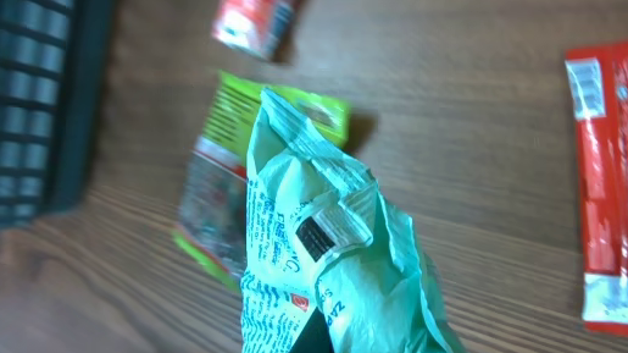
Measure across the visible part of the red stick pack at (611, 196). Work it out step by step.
Actual size ≈ 15.4 cm
Opposite edges: (599, 46), (623, 335)
Size in pixels = √((623 - 599)² + (335 - 46)²) = 290 px
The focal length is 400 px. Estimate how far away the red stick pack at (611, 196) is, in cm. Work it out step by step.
Distance = focal length · actual size / size in pixels = 400 · 15.4 / 290 = 21.2 cm
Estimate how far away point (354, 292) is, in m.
0.074
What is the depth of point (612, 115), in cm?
20.7
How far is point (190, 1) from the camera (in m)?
0.397
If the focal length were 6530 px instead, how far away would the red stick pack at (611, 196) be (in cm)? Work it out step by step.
Distance = focal length · actual size / size in pixels = 6530 · 15.4 / 290 = 346.8 cm
